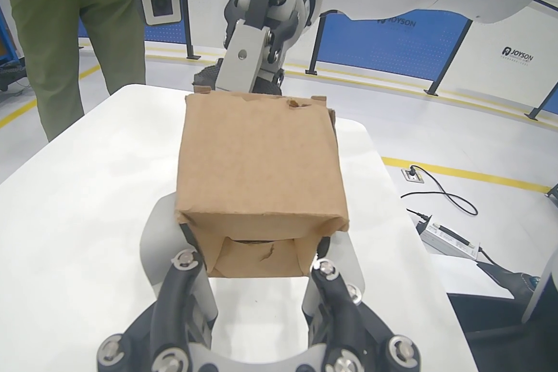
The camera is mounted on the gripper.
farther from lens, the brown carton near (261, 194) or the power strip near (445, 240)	the power strip
